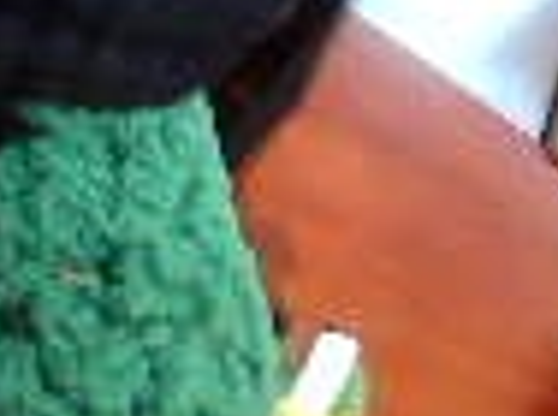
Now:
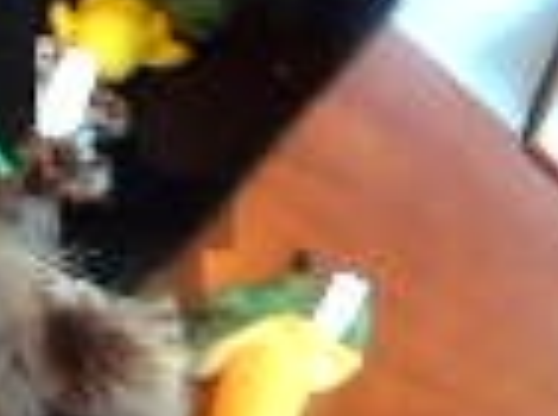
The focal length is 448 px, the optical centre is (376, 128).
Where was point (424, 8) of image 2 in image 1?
[416, 15]
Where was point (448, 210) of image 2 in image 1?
[459, 239]
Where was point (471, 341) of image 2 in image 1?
[500, 387]
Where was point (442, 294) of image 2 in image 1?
[460, 336]
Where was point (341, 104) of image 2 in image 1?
[322, 130]
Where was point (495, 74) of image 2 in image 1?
[503, 78]
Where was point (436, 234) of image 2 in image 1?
[447, 268]
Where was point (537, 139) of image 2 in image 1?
out of view
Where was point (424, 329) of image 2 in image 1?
[441, 380]
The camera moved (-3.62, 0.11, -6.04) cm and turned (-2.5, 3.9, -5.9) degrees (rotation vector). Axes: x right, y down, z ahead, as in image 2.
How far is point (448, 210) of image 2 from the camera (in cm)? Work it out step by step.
Same point in image 1: (459, 239)
Lens distortion: small
Corrected for the turn = (459, 239) rotated by (2.5, -3.9, 5.9) degrees = (417, 224)
Shift in x = 417 − 448 = -31 px
Pixels from centre = 417 − 376 = 41 px
Depth = (focal length × move right − pixels from centre × move ahead) ÷ shift = (448 × (-3.62) − 41 × (-6.04)) ÷ (-31) = (-1621.76 − (-247.64)) ÷ (-31) = -1374.12 ÷ (-31) = 44.3 cm
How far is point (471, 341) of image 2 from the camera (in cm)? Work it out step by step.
Same point in image 1: (500, 387)
Lens distortion: too large to triangulate
Depth ≈ 42.0 cm
